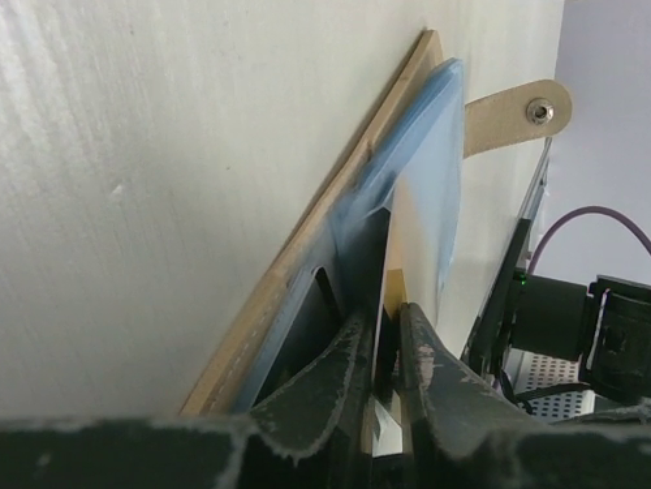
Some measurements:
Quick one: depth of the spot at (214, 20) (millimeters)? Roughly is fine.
83 millimetres
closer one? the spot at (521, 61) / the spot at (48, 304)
the spot at (48, 304)
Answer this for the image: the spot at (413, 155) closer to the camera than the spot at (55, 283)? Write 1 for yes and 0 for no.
0
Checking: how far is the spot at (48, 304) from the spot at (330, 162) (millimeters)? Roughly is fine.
68 millimetres
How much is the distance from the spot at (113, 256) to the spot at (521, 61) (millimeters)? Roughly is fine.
320 millimetres
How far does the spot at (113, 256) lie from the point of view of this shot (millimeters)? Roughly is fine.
74 millimetres
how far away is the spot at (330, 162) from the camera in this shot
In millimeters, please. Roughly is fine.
122 millimetres
